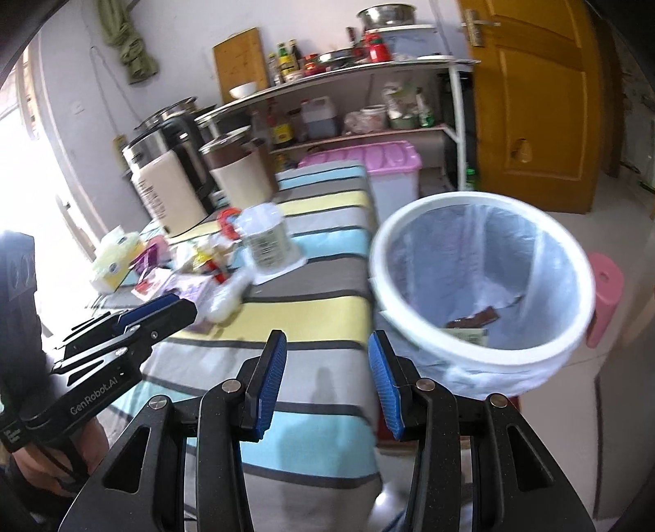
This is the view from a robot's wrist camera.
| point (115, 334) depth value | 0.13 m |
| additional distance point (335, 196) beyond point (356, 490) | 0.26 m |
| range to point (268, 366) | 0.09 m |
